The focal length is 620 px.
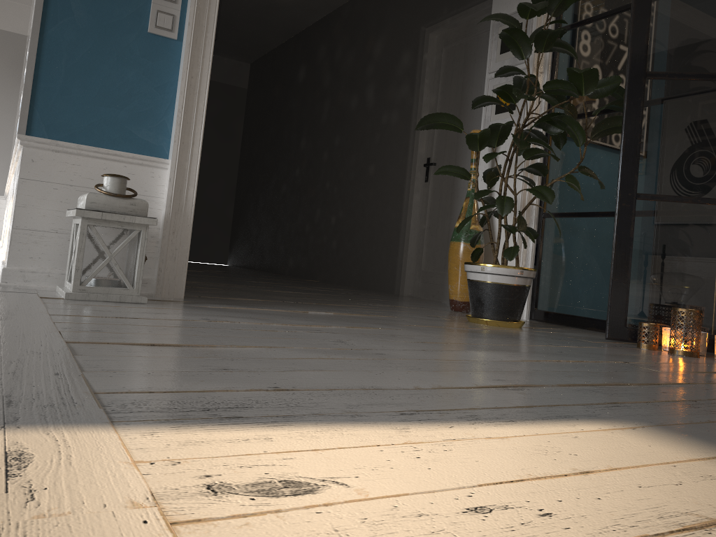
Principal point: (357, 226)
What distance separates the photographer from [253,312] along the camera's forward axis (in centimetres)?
244

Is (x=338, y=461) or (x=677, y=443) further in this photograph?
(x=677, y=443)

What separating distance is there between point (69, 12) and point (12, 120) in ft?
19.8

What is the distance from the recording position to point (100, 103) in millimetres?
2566

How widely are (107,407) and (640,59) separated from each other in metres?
2.72

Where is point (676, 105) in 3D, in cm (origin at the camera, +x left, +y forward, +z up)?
(-142, 276, 54)

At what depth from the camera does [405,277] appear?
17.0 feet

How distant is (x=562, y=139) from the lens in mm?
3287

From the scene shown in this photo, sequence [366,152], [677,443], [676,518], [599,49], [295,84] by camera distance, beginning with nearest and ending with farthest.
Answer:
1. [676,518]
2. [677,443]
3. [599,49]
4. [366,152]
5. [295,84]

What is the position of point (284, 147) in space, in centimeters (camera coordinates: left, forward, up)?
(91, 766, 97)

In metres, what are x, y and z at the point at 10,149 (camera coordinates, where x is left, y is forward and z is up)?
(4.29, 7.64, 0.95)

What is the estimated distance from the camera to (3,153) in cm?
760

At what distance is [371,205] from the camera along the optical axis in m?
5.69

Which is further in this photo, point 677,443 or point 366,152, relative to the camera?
point 366,152

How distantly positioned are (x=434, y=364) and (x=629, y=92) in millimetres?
1871

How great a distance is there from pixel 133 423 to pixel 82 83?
2.10 metres

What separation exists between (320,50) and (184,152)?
15.4 feet

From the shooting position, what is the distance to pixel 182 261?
271 centimetres

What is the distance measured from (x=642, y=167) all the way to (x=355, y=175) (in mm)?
3505

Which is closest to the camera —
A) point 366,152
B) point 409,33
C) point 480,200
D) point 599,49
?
point 480,200

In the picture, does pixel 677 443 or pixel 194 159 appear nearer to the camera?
pixel 677 443

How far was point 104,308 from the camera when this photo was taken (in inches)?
80.4

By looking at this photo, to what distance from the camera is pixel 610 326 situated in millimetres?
2739
